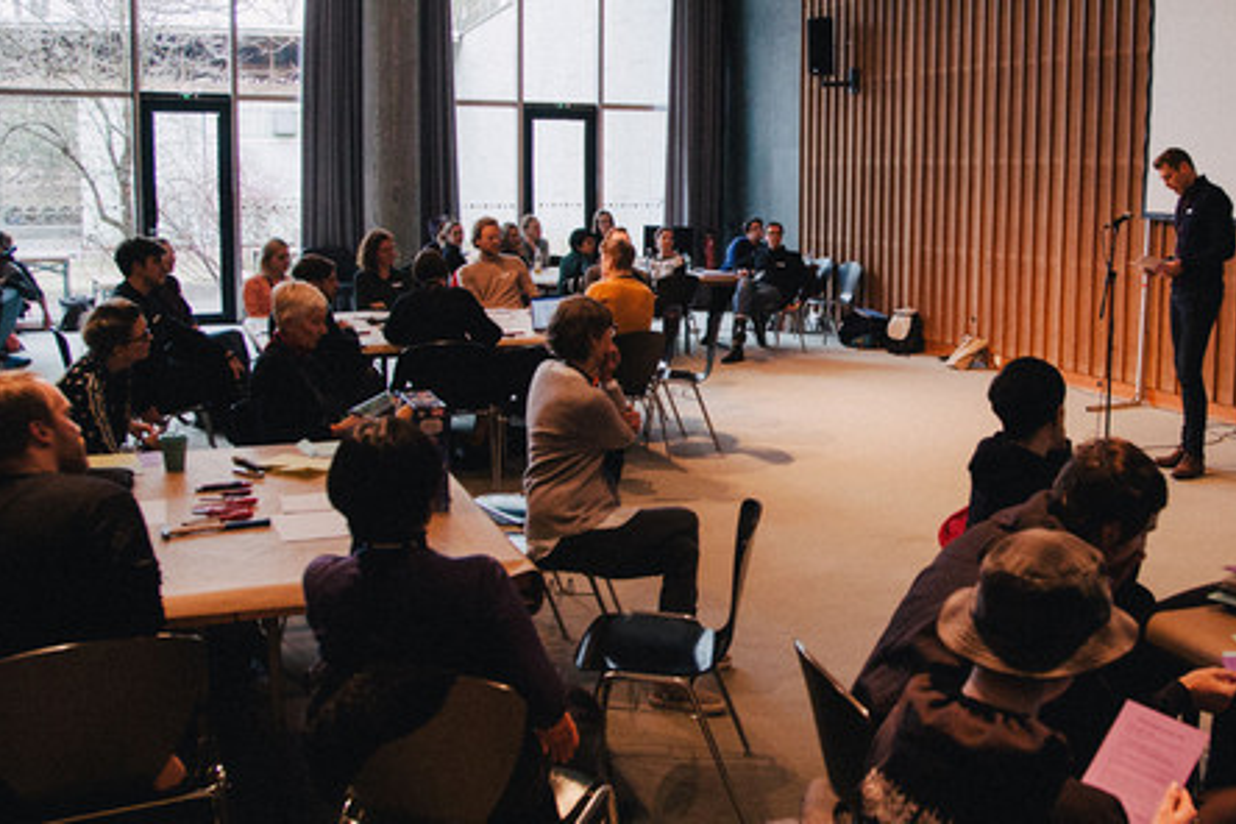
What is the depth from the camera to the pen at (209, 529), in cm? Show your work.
Edge pixels: (160, 533), (271, 519)
Physical size across the view ≈ 30.0 cm
Size in pixels = √((271 - 160)² + (533 - 519)²) = 112 px
Focal length ≈ 1380 px
Depth = focal length · physical size / size in pixels = 1380 · 30.0 / 112 = 369.6 cm
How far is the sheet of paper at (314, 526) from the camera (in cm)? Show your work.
Edge pixels: (273, 529), (346, 524)
Physical size across the view ≈ 19.2 cm
Size in pixels = √((346 - 273)² + (529 - 524)²) = 73 px
Depth = focal length · physical size / size in pixels = 1380 · 19.2 / 73 = 363.0 cm
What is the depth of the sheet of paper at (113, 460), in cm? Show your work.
Edge pixels: (87, 459), (138, 461)
Physical size across the view ≈ 15.9 cm
Size in pixels = √((138 - 87)² + (461 - 459)²) = 51 px
Depth = focal length · physical size / size in pixels = 1380 · 15.9 / 51 = 430.2 cm
